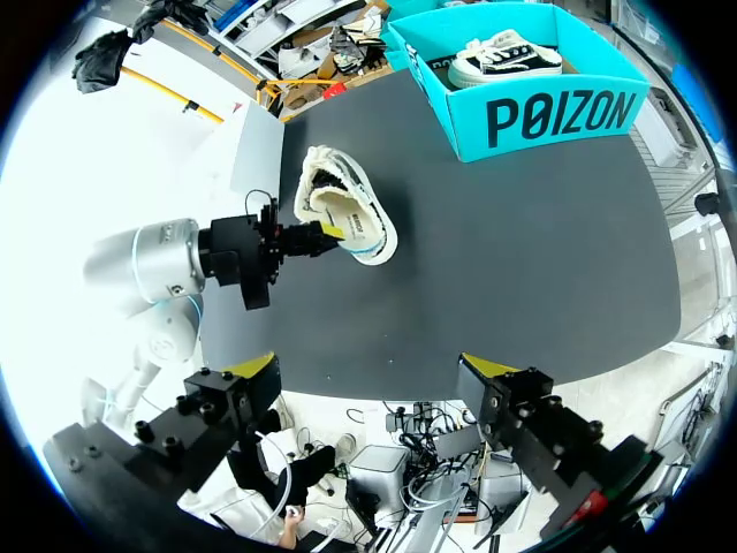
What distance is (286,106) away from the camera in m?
1.655

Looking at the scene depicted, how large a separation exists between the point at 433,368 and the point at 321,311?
0.212 m

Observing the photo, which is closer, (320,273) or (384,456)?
(320,273)

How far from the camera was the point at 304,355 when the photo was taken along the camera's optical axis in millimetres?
426

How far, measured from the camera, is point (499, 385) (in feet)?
0.231

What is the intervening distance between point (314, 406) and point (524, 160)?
1.523 metres

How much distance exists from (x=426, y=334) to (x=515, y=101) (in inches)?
13.52

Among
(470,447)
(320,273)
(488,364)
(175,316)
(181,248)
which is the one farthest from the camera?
(470,447)

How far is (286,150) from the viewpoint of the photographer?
0.531 m

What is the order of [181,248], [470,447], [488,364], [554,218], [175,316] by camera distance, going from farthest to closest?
[470,447] > [554,218] > [175,316] > [181,248] > [488,364]

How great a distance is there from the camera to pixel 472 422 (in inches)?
32.91

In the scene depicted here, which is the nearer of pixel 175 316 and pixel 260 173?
pixel 175 316

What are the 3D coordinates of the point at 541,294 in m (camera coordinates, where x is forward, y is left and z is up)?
(0.274, -0.237, -0.027)

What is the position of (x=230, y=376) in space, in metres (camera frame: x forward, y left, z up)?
(0.074, 0.052, -0.038)

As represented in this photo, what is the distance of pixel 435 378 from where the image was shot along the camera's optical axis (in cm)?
32.3

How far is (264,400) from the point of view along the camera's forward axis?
88mm

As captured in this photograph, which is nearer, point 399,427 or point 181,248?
point 181,248

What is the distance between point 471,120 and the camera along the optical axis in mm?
243

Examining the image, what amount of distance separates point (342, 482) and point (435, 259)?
1.622 m

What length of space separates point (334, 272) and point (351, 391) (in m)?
0.207

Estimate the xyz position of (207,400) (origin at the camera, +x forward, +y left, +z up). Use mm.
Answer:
(61, 55, -43)

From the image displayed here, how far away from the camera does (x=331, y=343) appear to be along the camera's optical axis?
1.326 ft

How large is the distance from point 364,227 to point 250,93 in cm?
235.4
